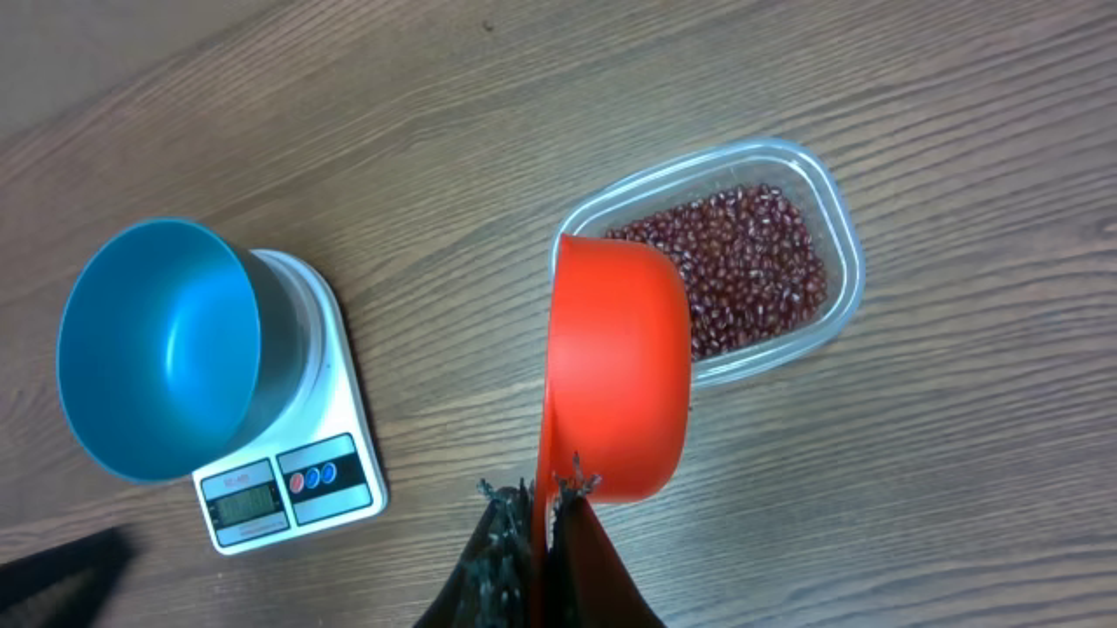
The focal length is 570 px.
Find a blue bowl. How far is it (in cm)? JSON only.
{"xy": [180, 334], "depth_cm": 42.4}
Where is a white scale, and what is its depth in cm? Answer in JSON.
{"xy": [297, 485], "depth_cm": 41.4}
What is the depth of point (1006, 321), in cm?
32.3
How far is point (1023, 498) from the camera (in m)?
0.31
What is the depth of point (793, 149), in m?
0.29
